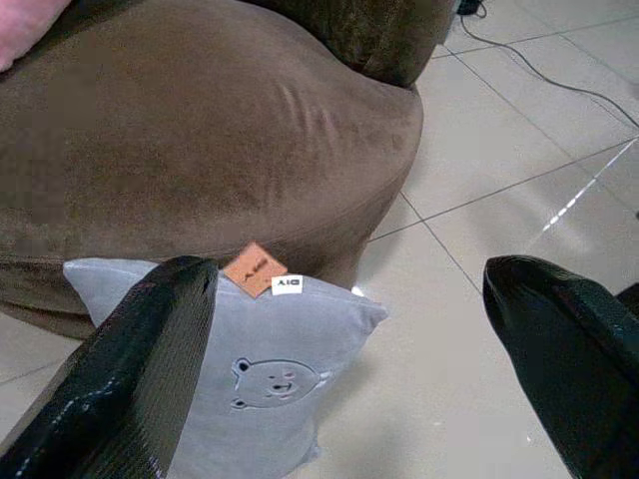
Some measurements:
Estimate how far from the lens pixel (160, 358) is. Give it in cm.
Around 6.7 centimetres.
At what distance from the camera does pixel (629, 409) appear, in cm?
Roughly 6.1 centimetres.
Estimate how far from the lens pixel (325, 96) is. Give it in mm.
518 millimetres from the camera.
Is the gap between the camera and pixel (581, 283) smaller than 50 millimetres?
nope
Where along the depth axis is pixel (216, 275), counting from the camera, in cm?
The camera is 10.5 centimetres from pixel (216, 275).
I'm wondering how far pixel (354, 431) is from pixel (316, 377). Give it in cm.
Looks like 33.5 centimetres.
